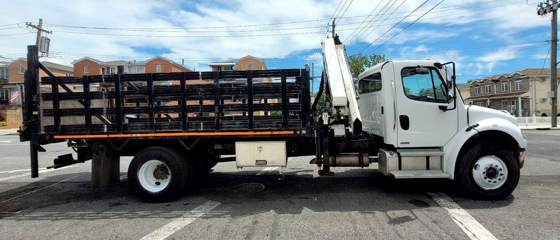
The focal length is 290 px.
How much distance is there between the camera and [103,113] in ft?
15.8

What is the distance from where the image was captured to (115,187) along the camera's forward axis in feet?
19.7

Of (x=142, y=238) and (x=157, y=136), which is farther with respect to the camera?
(x=157, y=136)

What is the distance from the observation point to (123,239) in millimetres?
3506

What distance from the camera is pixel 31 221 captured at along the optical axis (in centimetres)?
418

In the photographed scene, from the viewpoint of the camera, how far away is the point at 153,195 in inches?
193

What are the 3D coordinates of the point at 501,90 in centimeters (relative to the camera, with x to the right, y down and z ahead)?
(3075, -406, 3962)

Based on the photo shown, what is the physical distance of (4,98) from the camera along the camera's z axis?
4278 cm

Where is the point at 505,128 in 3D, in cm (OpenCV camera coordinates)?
(366, 14, 463)

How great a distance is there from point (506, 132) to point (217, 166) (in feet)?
22.2

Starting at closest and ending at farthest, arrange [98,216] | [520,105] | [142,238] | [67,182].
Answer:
[142,238], [98,216], [67,182], [520,105]

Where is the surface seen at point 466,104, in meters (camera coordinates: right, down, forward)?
(3.24, -0.27, 4.98)

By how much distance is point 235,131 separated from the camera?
4781 mm

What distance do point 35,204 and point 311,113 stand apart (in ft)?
16.7

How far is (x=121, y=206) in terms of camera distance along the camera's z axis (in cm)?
479

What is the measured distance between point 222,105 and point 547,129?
2680 centimetres

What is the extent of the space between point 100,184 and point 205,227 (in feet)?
8.87

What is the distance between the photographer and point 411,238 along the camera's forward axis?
339 centimetres

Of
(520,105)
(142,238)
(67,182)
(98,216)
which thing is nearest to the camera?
(142,238)

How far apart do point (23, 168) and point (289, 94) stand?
8815 millimetres

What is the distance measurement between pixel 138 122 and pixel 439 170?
5.26 metres

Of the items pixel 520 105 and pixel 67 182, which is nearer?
pixel 67 182

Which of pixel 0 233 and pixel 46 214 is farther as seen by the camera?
pixel 46 214
